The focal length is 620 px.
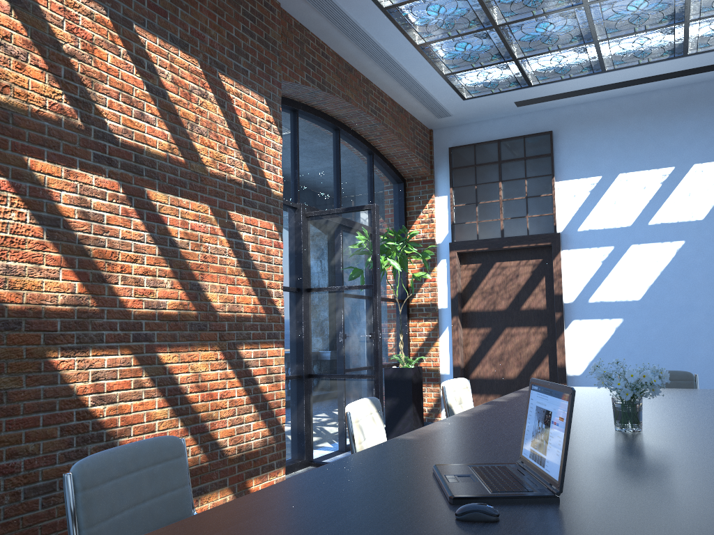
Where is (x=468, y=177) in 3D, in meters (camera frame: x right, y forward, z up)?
(1.46, 8.05, 1.49)

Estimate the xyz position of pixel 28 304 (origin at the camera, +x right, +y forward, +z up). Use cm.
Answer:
(-159, 298, -6)

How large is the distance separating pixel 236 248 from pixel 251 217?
1.02 feet

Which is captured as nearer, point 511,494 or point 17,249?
point 511,494

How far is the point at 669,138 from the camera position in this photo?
7037mm

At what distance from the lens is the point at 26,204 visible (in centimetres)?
300

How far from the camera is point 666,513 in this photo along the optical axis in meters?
1.42

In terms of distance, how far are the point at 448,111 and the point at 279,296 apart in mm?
4001

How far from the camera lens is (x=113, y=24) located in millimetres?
3535

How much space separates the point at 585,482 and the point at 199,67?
143 inches

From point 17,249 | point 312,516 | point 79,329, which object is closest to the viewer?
point 312,516

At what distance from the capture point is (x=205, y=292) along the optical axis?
13.5 feet

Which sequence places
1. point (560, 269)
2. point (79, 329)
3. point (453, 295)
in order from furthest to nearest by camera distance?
point (453, 295) > point (560, 269) > point (79, 329)

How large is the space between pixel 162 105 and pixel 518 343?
5375 mm

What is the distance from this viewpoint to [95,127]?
3390 millimetres

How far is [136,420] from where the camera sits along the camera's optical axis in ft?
11.6

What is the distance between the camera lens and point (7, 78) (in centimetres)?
294

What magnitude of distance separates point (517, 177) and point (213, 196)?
4.70 m

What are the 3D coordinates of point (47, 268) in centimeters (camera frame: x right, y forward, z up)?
(-154, 308, 12)

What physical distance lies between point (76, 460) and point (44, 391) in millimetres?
414

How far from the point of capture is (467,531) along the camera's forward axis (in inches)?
51.7

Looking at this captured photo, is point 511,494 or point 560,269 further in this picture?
point 560,269

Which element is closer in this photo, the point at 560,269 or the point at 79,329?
the point at 79,329
